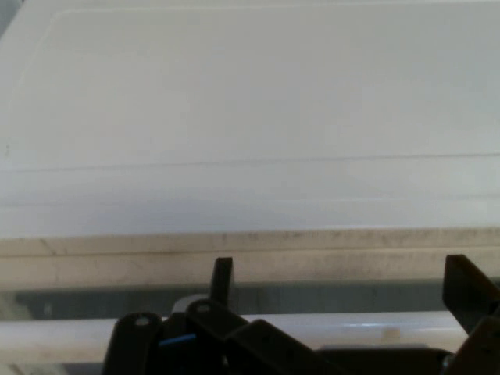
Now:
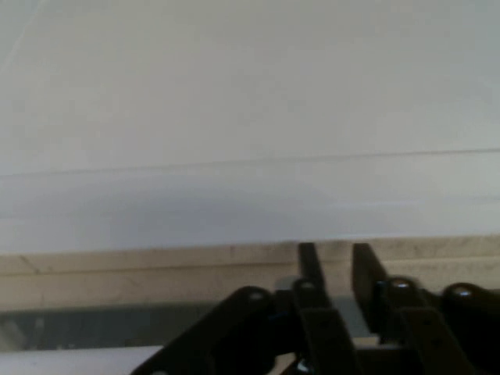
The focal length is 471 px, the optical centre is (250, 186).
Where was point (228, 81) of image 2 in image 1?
[225, 90]
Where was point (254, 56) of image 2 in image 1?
[248, 68]
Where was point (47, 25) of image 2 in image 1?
[61, 36]
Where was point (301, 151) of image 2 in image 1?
[287, 153]
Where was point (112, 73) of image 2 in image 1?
[120, 81]
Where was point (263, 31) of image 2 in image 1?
[258, 45]
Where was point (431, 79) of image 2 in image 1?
[406, 91]
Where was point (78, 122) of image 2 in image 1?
[89, 124]
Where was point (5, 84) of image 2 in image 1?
[24, 89]
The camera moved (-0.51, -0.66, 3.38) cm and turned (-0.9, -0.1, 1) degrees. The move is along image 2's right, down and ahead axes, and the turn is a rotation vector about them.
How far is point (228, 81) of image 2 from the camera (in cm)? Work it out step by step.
In image 1: (225, 90)
Lens distortion: small
Corrected for the turn = (225, 90) rotated by (0.9, 0.1, -1) degrees = (224, 83)
Parallax in x = 224 − 228 = -4 px, too small to triangulate
Estimated depth ≈ 31.5 cm
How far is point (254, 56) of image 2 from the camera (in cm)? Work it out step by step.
In image 1: (248, 68)
Lens distortion: small
Corrected for the turn = (248, 68) rotated by (0.9, 0.1, -1) degrees = (247, 60)
Parallax in x = 247 − 254 = -7 px, too small to triangulate
Estimated depth ≈ 33.3 cm
